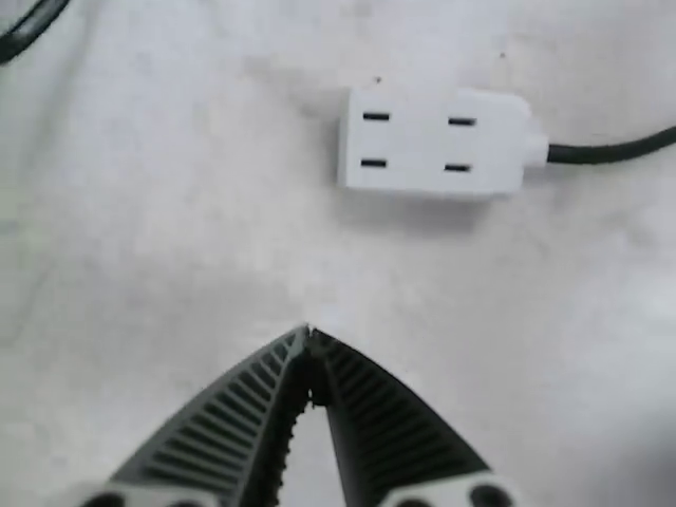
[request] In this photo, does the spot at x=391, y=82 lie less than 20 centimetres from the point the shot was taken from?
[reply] Yes.
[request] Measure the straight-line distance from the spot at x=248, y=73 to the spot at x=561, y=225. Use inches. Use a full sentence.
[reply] The Euclidean distance from the spot at x=248, y=73 to the spot at x=561, y=225 measures 4.1 inches.
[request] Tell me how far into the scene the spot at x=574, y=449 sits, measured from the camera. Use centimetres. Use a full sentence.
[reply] The spot at x=574, y=449 is at a depth of 17.4 centimetres.
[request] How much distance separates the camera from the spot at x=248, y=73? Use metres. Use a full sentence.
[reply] The spot at x=248, y=73 has a depth from the camera of 0.135 metres.
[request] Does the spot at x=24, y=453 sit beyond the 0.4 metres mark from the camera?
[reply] No.
